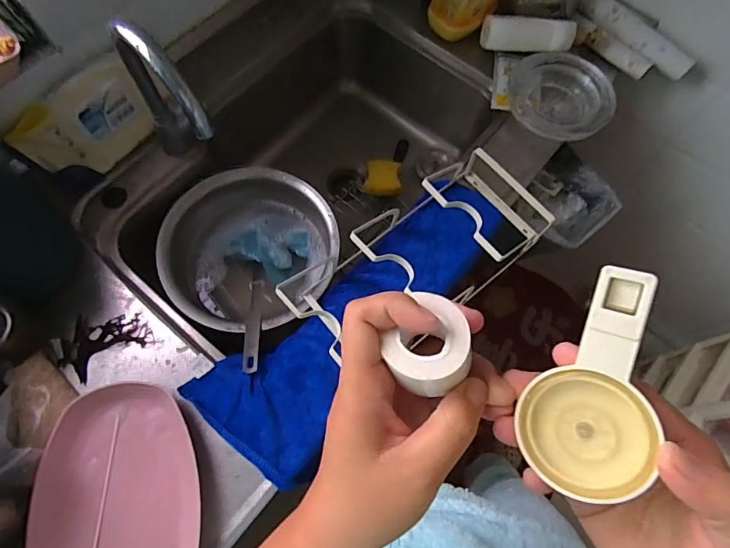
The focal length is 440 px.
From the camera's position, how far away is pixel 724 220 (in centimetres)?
112.5

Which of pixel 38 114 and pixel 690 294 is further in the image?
pixel 690 294

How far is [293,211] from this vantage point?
2.723 feet

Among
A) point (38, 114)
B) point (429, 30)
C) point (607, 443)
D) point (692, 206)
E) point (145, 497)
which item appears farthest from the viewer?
point (692, 206)

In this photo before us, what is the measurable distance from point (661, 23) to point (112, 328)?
1074 mm

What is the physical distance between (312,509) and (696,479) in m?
0.18

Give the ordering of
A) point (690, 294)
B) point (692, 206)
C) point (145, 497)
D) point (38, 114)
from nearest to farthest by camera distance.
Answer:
point (145, 497)
point (38, 114)
point (692, 206)
point (690, 294)

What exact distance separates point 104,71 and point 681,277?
4.834ft

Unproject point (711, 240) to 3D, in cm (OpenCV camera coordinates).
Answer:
(90.6, -8.8, 117.5)

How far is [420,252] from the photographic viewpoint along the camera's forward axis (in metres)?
0.68

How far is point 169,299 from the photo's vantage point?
2.191 feet

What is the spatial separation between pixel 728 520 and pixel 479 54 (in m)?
0.84

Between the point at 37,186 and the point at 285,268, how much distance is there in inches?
15.66

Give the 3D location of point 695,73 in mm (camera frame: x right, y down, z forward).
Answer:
(607, -369, 821)

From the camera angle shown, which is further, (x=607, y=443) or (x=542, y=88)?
(x=542, y=88)

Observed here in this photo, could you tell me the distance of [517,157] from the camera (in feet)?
2.51

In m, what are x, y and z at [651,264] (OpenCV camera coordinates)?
(0.830, -0.026, 1.297)

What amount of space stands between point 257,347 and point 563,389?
484 millimetres

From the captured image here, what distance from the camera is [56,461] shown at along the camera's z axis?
0.52m

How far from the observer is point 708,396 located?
1.05 m

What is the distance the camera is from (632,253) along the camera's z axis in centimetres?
132.9

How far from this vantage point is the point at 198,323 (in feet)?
2.15

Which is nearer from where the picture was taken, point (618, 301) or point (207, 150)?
point (618, 301)
